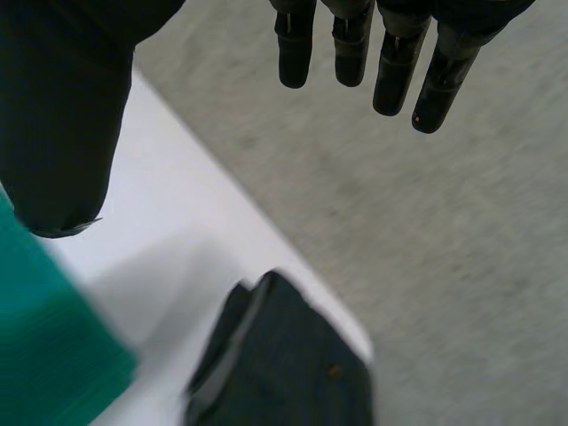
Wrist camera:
Checking: how far is the surface at x=476, y=284 from my camera right now? A rough figure will do. approximately 0.61 meters
Checking: how far is the surface at x=185, y=277 from my camera right now? A rough figure will do. approximately 0.39 meters
Checking: how far is the surface at x=511, y=29 from my camera right now? A rough figure will do. approximately 0.50 meters
Checking: how far is the surface at x=467, y=398 from my camera right now? A rough figure will do. approximately 0.67 meters
Checking: how far is the surface at x=216, y=374 from my camera right now? A rough figure will do. approximately 0.29 meters
Checking: how far is the surface at x=269, y=267 from my camera right now? A rough figure will do. approximately 0.55 meters
How far does the surface at x=59, y=309 lie from the point of view of this shot? A rough figure will do. approximately 0.27 meters
